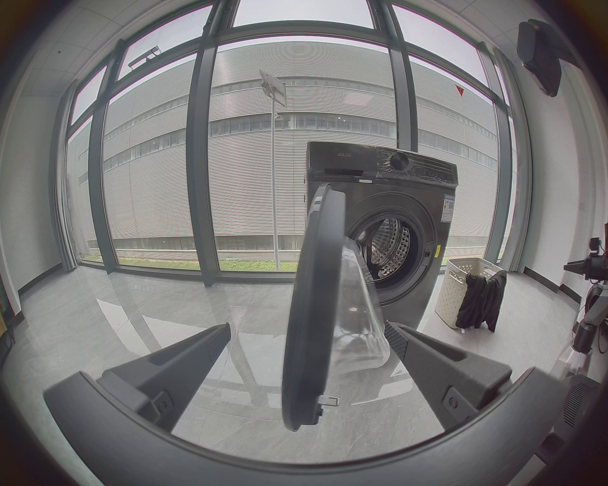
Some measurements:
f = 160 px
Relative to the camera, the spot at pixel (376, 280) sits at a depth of 65.9 centimetres.
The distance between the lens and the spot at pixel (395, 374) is 51.5 centimetres.
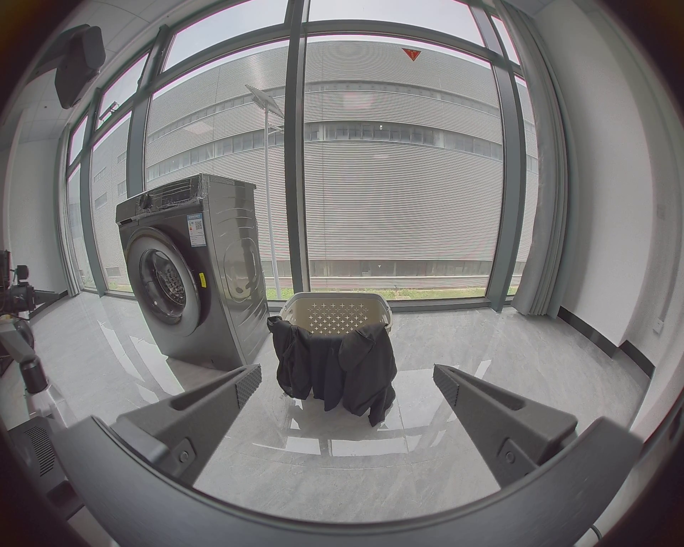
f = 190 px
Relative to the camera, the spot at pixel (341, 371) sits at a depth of 53.1 centimetres.
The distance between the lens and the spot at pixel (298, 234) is 101.4 centimetres.
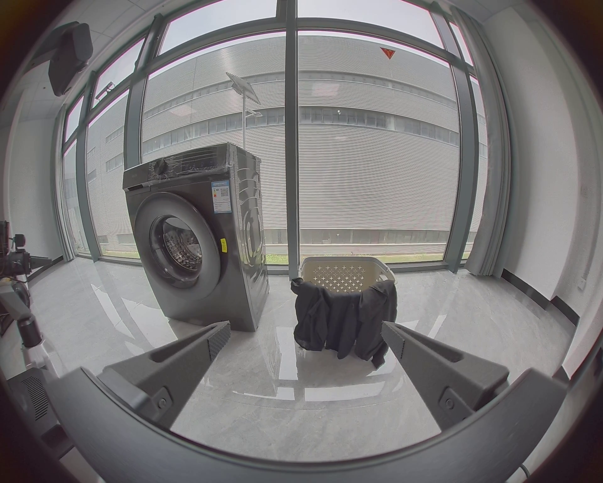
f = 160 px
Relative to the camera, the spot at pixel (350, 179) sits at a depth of 109.9 centimetres.
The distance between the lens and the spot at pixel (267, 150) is 103.3 centimetres.
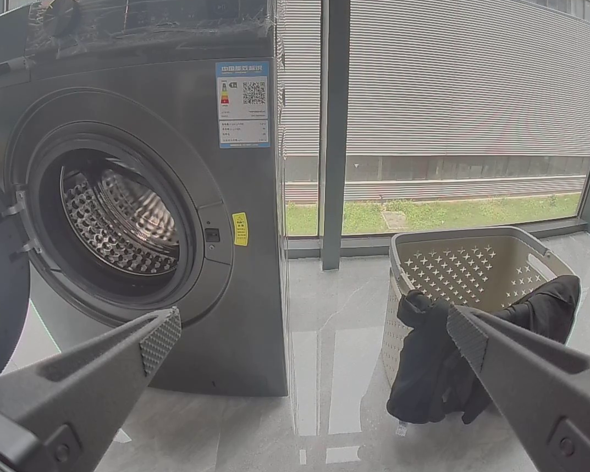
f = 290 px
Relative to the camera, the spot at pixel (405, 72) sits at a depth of 85.7 centimetres.
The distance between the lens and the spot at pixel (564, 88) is 85.3 centimetres.
